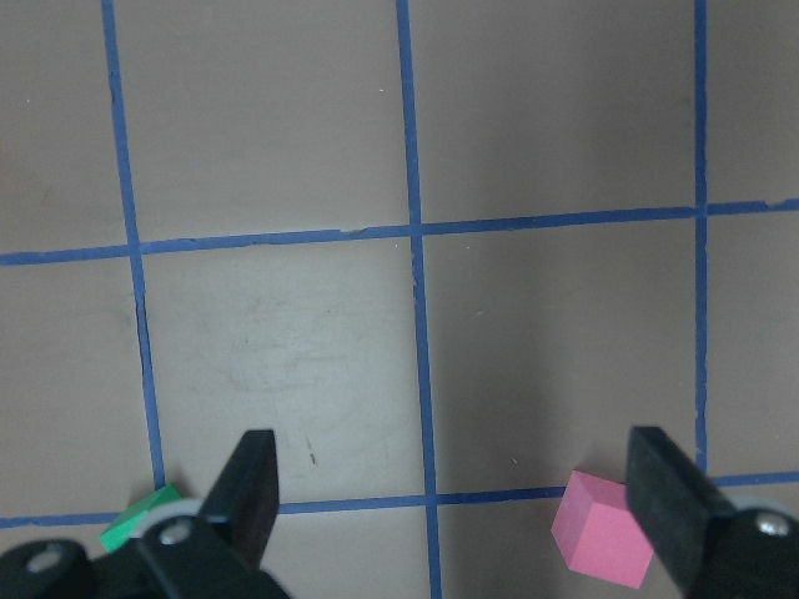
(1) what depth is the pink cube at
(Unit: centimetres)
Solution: 45.4 centimetres
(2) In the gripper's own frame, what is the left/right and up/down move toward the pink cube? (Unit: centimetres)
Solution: 13.2 centimetres right and 20.7 centimetres down
